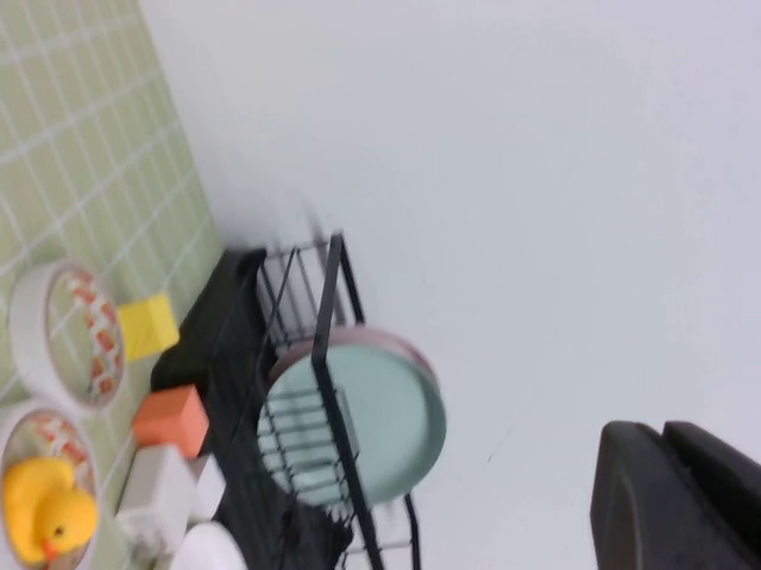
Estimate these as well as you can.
- What's the grasp width for the orange block at (170, 416)?
(1) 1.6 centimetres
(2) 8.2 centimetres
(3) 2.8 centimetres
(4) 4.8 centimetres
- 4
- How far off is the duck at (51, 515) from the white block at (155, 510)?
(1) 6.3 centimetres
(2) 21.3 centimetres
(3) 3.4 centimetres
(4) 11.6 centimetres
- 4
